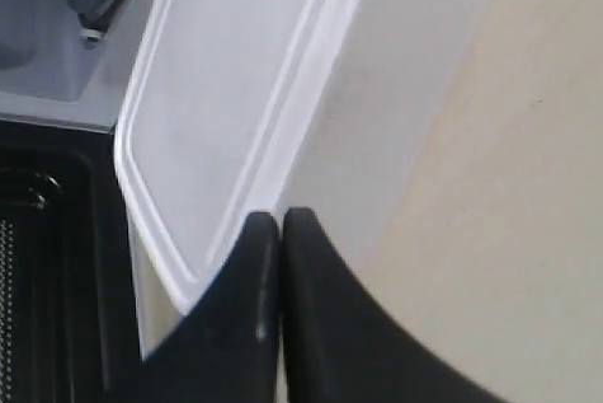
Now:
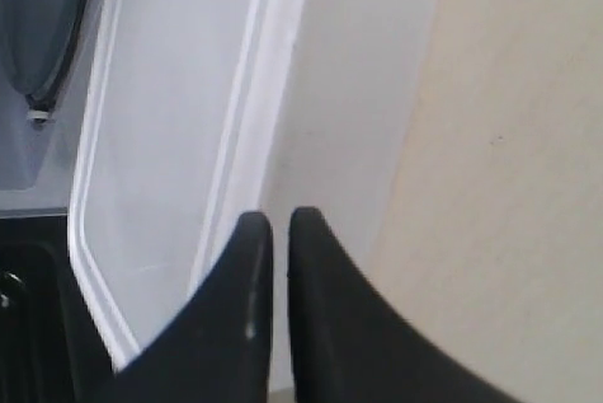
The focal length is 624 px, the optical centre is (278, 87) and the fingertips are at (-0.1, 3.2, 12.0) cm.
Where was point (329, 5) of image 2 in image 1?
out of view
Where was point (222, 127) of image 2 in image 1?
[284, 56]
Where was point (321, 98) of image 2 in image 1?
[379, 42]
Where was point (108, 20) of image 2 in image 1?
out of view
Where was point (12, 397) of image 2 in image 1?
[39, 288]
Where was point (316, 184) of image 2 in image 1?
[361, 123]
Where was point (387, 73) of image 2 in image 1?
[442, 28]
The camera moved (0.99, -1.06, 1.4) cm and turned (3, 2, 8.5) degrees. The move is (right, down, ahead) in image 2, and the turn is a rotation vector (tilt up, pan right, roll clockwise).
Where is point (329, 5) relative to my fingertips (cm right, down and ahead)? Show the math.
Same point in image 1: out of view, so can't triangulate
Estimated depth ≈ 16.3 cm
Right of the camera = (x - centre x) × depth / focal length = (329 - 278) × 16.3 / 624 = 1.3 cm
Down from the camera = (y - centre y) × depth / focal length = (5 - 87) × 16.3 / 624 = -2.1 cm
From the fingertips = (right, down, depth) - fingertips = (1.3, -2.1, 16.3) - (-0.1, 3.2, 12.0) = (1.4, -5.3, 4.3) cm
Would the fingertips close on that exact spot? no
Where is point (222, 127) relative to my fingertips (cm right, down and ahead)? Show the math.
Same point in image 1: (284, 56)
Lens distortion: small
Corrected for the turn = (284, 56) rotated by (-3, -2, -8.5) degrees = (260, 90)
Shift in x = 260 - 222 = 38 px
Pixels from centre = 260 - 278 = -18 px
Depth = (focal length × move right - pixels from centre × move ahead) / shift = (624 × 0.99 - (-18) × 1.4) / 38 = (617.76 - (-25.2)) / 38 = 642.96 / 38 = 16.9 cm
Right of the camera = (x - centre x) × depth / focal length = (222 - 278) × 16.9 / 624 = -1.5 cm
Down from the camera = (y - centre y) × depth / focal length = (127 - 87) × 16.9 / 624 = 1.1 cm
From the fingertips = (right, down, depth) - fingertips = (-1.5, 1.1, 16.9) - (-0.1, 3.2, 12.0) = (-1.4, -2.1, 4.9) cm
Would the fingertips close on that exact spot? no
